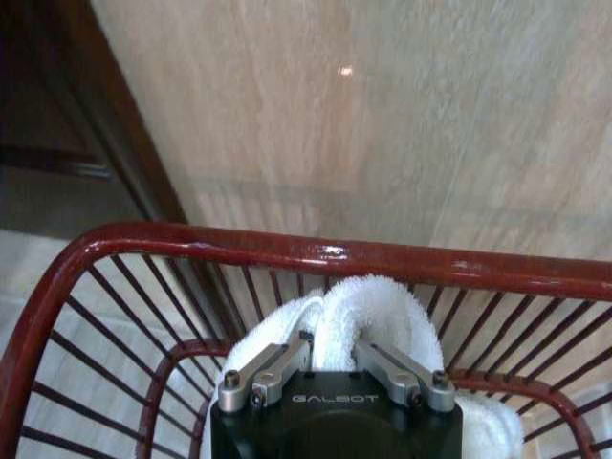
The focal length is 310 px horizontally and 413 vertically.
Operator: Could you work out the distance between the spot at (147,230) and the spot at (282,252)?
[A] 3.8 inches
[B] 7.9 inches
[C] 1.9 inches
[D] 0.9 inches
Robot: [A] 3.8 inches
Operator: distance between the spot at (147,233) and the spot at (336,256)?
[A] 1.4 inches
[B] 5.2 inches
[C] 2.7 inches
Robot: [B] 5.2 inches
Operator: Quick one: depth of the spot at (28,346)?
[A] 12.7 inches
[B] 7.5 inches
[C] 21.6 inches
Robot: [B] 7.5 inches
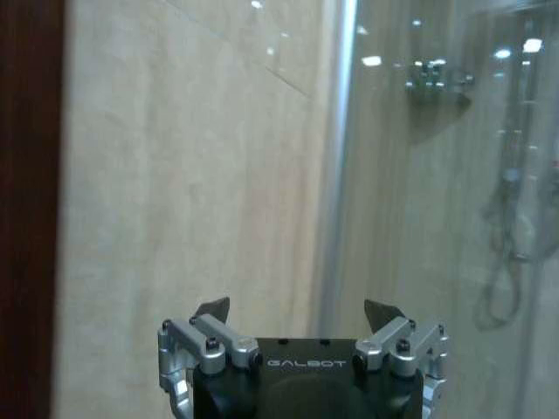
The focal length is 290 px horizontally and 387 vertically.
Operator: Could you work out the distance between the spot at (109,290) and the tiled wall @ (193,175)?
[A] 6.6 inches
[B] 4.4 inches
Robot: [A] 6.6 inches
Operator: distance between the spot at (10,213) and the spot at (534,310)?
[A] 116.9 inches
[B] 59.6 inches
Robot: [B] 59.6 inches
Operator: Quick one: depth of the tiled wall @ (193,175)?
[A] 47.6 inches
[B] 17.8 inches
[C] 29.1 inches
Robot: [B] 17.8 inches
